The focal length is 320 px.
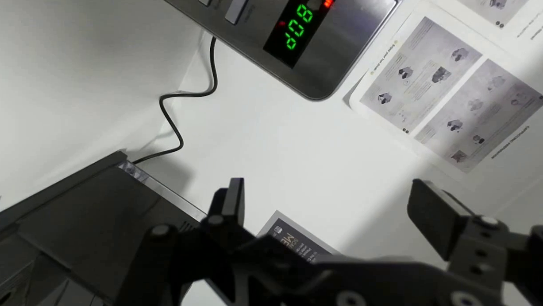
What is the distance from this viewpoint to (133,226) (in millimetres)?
534

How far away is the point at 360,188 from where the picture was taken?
688 millimetres

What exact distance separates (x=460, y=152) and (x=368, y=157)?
6.33 inches

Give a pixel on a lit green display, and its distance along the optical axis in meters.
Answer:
(296, 29), 0.201 meters

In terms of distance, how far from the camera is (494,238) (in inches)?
4.46

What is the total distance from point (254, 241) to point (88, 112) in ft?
1.478

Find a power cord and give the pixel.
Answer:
(190, 94)

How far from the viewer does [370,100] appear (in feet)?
1.965

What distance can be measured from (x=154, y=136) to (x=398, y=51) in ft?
1.803

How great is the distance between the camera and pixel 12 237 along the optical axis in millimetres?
414

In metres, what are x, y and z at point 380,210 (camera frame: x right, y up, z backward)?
(0.235, -0.123, -0.698)

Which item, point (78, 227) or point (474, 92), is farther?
point (474, 92)

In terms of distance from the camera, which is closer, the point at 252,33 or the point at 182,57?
the point at 252,33

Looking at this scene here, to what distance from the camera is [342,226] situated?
0.745 m

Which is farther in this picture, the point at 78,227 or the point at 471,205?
the point at 471,205

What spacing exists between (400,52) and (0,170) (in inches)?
23.20

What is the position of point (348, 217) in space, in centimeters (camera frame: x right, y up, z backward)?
(17.2, -14.4, -72.9)

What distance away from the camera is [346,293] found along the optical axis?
76mm

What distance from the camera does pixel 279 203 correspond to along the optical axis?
0.771m
